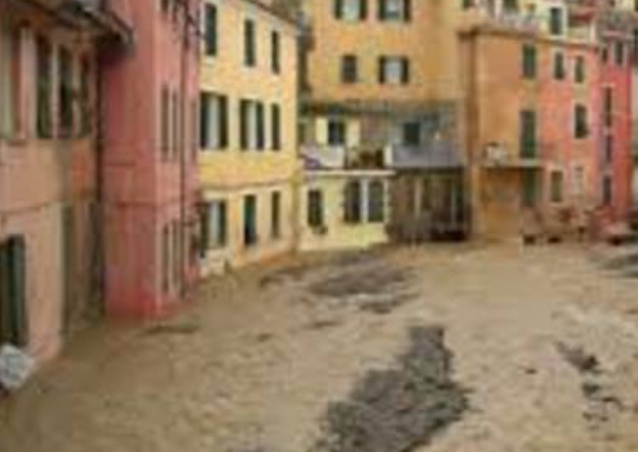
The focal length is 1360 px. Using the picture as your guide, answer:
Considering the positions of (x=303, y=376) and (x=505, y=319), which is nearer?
(x=303, y=376)

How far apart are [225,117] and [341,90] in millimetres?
19369

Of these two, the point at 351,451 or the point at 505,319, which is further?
the point at 505,319

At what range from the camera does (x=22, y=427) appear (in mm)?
18346

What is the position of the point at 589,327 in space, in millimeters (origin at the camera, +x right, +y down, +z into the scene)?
(5956, 2238, 29711)

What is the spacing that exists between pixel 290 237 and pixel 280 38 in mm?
7302

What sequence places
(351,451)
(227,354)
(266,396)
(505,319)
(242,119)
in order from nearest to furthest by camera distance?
(351,451)
(266,396)
(227,354)
(505,319)
(242,119)

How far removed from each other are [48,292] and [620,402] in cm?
984

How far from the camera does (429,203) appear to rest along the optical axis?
57756 mm

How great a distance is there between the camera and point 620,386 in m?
21.8

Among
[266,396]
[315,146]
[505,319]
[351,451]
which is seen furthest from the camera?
[315,146]

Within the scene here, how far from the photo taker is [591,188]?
208 feet

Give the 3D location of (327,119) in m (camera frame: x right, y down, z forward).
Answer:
(0.37, -4.59, 58.61)

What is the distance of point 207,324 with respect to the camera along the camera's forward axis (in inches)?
1175

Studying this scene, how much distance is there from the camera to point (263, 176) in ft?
150

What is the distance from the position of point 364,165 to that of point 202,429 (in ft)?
124

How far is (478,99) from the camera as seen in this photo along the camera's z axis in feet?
190

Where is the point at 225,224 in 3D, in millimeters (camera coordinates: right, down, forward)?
(-2791, -53, 41140)

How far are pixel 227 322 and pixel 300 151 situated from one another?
77.2 feet

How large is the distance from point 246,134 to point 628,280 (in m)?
12.9

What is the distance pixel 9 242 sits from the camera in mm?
20540

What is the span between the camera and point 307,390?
22.1 meters

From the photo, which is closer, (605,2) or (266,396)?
(266,396)
